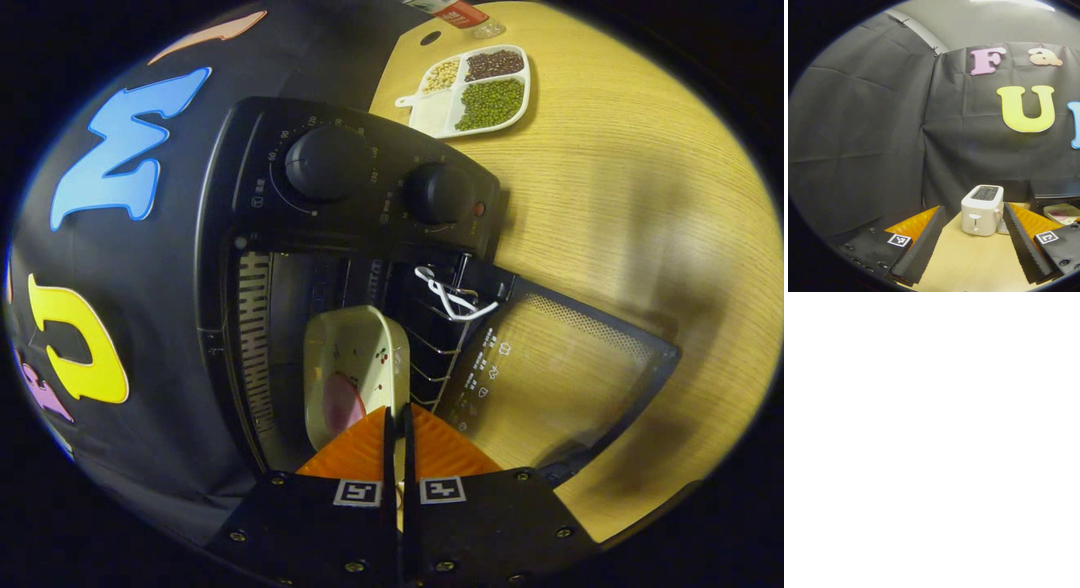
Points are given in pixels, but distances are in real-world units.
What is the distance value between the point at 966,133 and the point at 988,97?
0.311 metres

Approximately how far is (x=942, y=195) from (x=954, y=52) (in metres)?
1.461

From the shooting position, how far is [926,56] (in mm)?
989

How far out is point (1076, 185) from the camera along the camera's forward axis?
0.231 metres

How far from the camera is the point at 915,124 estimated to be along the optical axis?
872 millimetres

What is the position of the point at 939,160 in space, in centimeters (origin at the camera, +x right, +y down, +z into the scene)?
(3.5, 11.1, 88.1)

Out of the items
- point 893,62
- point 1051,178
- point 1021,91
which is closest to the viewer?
point 1051,178

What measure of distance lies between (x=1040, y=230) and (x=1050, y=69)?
1.041m

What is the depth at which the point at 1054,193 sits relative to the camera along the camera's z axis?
0.818 ft

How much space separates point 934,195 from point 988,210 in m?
0.650

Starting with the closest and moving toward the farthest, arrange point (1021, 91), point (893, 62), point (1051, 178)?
point (1051, 178)
point (1021, 91)
point (893, 62)

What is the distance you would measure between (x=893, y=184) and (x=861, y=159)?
0.791 feet

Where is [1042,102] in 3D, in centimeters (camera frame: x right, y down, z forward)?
(58.9, -29.5, 50.4)

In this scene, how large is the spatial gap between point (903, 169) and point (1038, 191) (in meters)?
0.695

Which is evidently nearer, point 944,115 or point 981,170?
point 981,170

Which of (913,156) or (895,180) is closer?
(895,180)

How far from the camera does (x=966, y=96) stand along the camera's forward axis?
32.46 inches

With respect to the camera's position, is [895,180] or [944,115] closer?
[895,180]

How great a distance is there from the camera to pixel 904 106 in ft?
2.673

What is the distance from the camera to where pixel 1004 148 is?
25.09 inches

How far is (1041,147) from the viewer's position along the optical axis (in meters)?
0.508

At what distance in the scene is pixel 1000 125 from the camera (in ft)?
2.133

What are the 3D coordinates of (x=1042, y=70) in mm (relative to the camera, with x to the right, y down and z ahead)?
(671, -615, 501)
